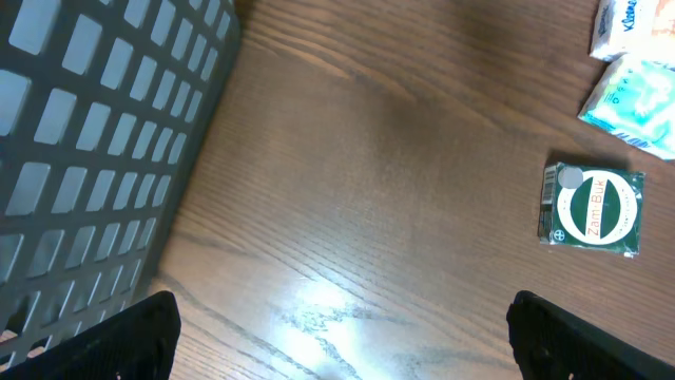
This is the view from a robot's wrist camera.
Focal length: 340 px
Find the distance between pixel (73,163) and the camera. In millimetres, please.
174 millimetres.
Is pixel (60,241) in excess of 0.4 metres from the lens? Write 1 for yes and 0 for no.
0
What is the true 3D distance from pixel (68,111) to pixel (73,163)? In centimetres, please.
2.8 centimetres.
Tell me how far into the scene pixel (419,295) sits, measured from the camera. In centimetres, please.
29.3 centimetres.
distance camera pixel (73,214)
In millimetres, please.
186 millimetres.
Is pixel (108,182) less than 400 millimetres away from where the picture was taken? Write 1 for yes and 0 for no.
1
